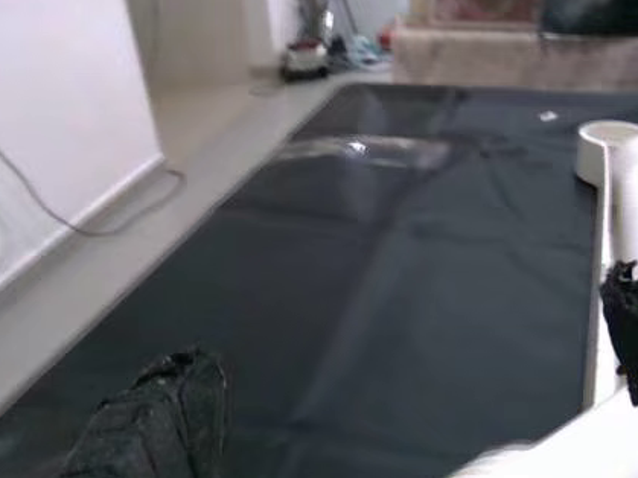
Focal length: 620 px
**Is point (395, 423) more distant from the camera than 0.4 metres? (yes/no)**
No.

